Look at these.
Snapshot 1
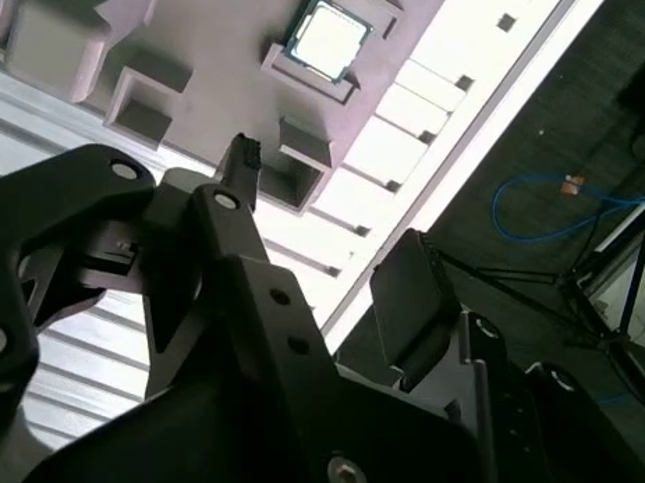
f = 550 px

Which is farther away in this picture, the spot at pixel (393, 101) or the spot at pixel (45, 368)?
the spot at pixel (45, 368)
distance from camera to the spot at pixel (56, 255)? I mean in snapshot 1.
9.0 cm
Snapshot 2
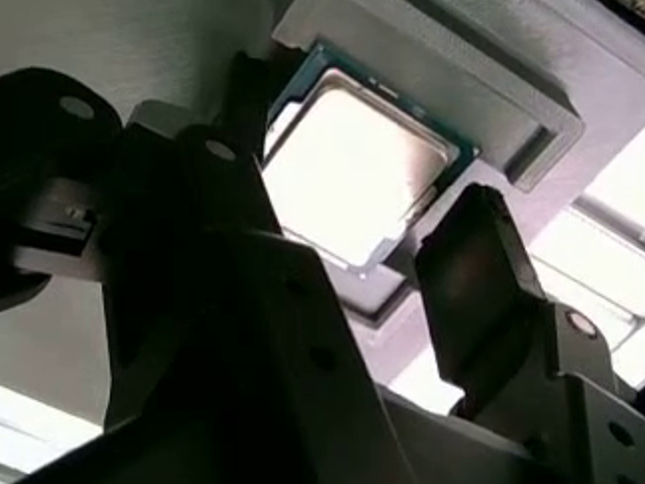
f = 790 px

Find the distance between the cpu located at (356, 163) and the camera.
14.6 cm
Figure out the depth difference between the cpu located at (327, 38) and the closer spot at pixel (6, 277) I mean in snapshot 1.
23.5 cm
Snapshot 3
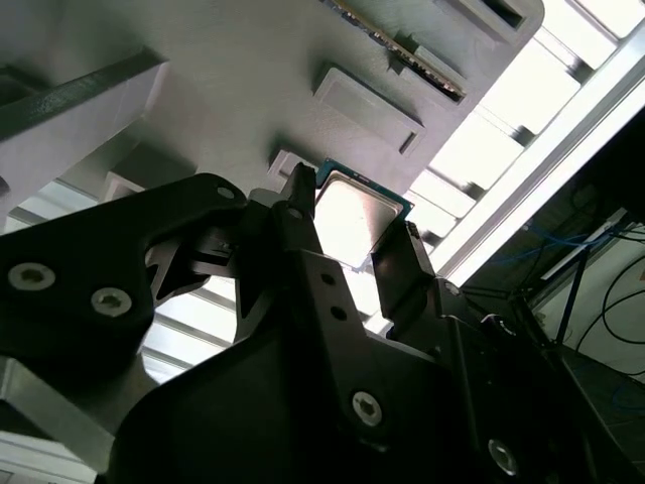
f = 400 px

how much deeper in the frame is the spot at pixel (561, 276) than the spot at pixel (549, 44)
97.4 cm
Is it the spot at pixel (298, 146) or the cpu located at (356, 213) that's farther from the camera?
the spot at pixel (298, 146)
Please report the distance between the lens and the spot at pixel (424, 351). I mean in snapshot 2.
19.8 cm
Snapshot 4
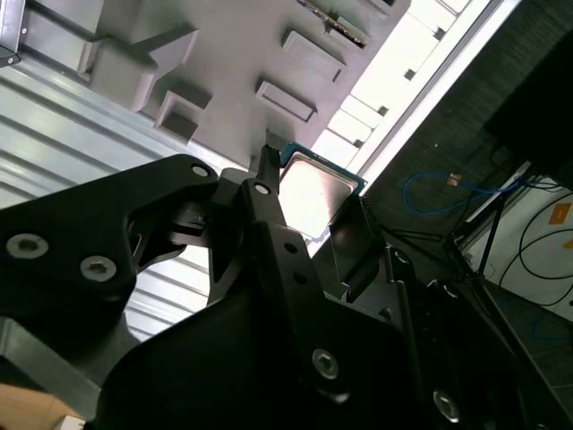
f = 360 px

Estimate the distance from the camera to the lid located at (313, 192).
14.6 cm
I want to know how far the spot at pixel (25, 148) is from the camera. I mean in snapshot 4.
36.7 cm
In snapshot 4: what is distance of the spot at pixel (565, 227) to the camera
128.3 cm
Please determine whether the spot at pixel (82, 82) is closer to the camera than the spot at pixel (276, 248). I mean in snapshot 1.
yes
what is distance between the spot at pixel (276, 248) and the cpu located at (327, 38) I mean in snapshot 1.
15.8 cm
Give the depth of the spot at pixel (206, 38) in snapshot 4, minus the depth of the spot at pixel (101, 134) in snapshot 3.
14.6 cm
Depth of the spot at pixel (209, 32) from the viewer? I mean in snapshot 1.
31.3 cm
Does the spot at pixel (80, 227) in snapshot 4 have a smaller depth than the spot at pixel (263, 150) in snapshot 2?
yes
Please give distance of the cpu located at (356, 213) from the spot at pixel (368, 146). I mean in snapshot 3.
7.9 cm
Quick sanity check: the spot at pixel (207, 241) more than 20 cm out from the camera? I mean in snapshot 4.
no
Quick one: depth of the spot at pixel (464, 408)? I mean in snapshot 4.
6.9 cm
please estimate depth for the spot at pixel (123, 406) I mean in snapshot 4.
5.2 cm
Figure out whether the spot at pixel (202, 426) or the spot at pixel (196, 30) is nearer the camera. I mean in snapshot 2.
the spot at pixel (202, 426)
